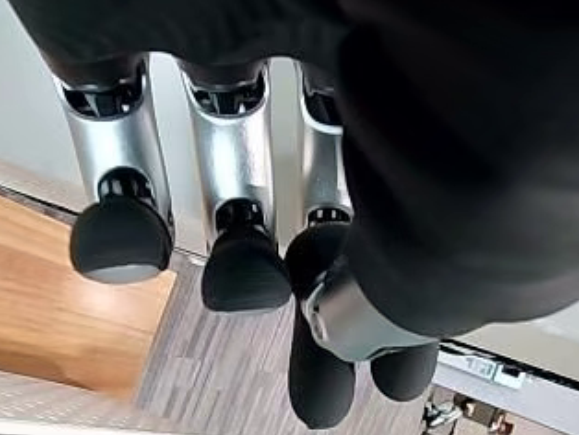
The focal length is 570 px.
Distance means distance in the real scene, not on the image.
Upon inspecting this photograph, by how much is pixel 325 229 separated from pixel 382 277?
66mm

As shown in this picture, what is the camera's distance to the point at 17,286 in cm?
49.9

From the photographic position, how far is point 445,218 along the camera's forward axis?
0.067 m

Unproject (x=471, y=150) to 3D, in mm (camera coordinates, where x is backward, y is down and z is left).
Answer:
(-61, -7, -19)

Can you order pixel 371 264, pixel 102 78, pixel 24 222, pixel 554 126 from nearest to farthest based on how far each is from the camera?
pixel 554 126, pixel 371 264, pixel 102 78, pixel 24 222

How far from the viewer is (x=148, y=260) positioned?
0.440 ft

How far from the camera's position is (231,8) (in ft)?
0.265

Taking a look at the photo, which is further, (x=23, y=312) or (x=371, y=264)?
(x=23, y=312)

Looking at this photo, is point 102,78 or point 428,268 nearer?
point 428,268

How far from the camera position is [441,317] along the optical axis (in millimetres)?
81

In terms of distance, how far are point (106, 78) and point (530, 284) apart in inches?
3.68

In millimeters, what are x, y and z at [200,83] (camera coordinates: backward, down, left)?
(-137, -29, 20)

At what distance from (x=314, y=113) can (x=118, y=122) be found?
0.044 m

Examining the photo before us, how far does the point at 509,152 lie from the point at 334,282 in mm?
47

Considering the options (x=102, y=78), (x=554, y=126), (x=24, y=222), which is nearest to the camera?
(x=554, y=126)

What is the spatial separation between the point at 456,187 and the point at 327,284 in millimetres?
45

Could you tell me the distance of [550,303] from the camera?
7.4 cm

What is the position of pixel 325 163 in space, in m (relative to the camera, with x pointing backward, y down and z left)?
(-0.146, -0.013, -0.009)

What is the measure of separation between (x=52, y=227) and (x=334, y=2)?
1.631 feet

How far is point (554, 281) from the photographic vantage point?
0.228 feet

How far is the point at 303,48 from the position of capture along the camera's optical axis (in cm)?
8.7

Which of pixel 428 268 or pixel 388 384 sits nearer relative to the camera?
pixel 428 268

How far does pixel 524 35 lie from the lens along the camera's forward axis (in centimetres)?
5.2
